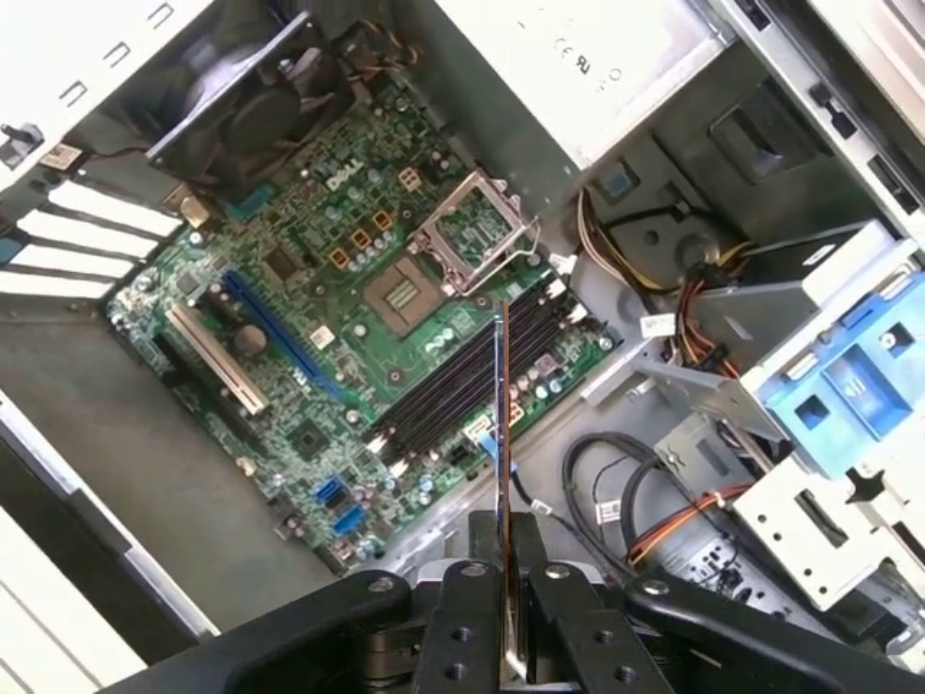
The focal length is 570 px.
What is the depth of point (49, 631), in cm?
40.3
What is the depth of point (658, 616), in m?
0.102
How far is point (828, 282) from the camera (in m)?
0.230
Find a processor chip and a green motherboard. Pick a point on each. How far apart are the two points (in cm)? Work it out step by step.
Processor chip: pixel (402, 295), depth ≈ 37.2 cm
Green motherboard: pixel (312, 328), depth ≈ 37.6 cm
Offset across the image ≈ 6.3 cm
Depth offset = 37.6 − 37.2 = 0.4 cm
Distance = √(offset across the image² + depth offset²) = √(6.3² + 0.4²) = 6.3 cm
